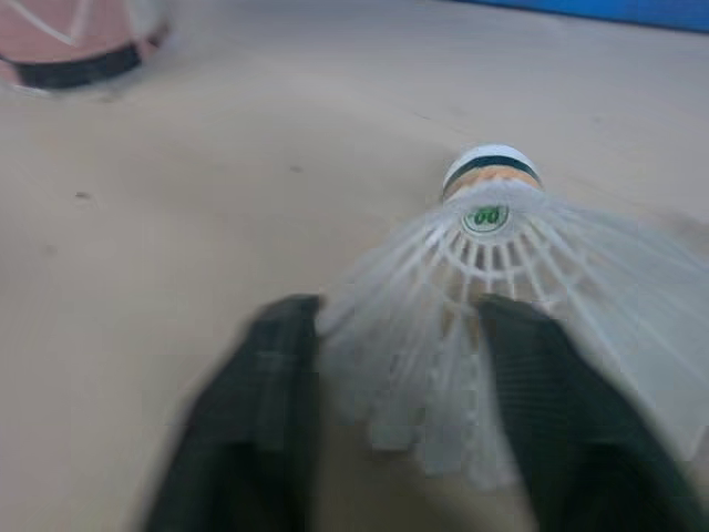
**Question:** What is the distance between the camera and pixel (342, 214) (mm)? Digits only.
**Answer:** 129

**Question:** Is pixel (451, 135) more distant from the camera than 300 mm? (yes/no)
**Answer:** No

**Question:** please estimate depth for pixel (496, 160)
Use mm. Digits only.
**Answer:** 123

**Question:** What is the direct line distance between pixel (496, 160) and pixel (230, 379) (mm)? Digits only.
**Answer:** 96

